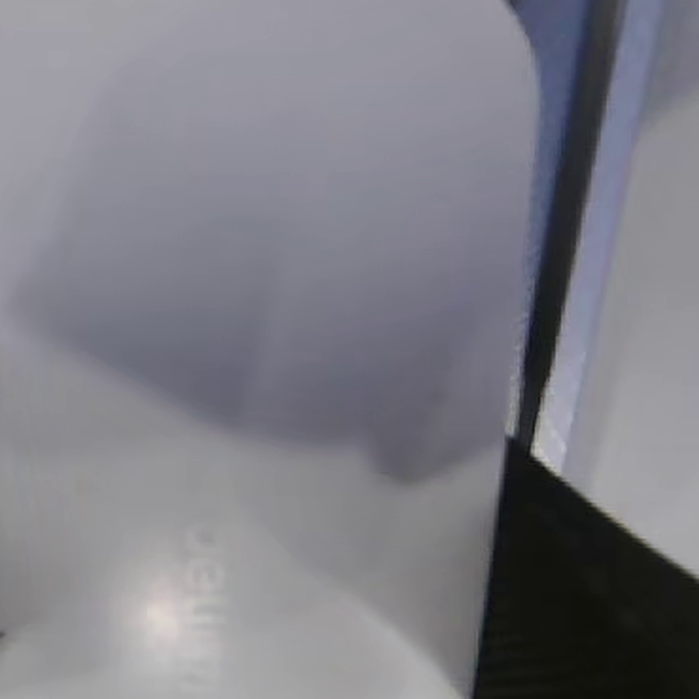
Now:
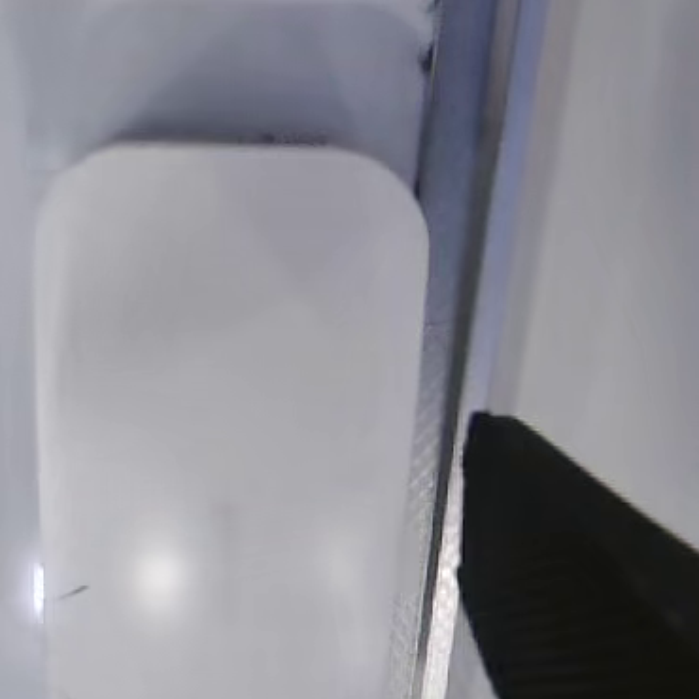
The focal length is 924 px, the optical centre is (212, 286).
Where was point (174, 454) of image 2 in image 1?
[141, 442]
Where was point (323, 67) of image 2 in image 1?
out of view
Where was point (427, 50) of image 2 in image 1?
out of view
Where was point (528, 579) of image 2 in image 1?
on the gripper
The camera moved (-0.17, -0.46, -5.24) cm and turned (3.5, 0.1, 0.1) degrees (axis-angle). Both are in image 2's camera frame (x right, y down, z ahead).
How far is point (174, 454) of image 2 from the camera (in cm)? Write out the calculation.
Match in image 1: (141, 442)
Lens distortion: small
Without the rotation = (141, 442) rotated by (-3.5, -0.1, -0.1) degrees = (139, 501)
Disparity in y = 501 − 454 = 47 px
Pixels from centre = 501 − 286 = 215 px
Depth = (focal length × move down − pixels from centre × move ahead) / disparity = (924 × (-0.46) − 215 × (-5.24)) / 47 = (-425.04 − (-1126.6)) / 47 = 701.56 / 47 = 14.9 cm
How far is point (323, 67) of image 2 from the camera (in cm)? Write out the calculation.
Match in image 1: out of view, so can't triangulate
Estimated depth ≈ 16.1 cm
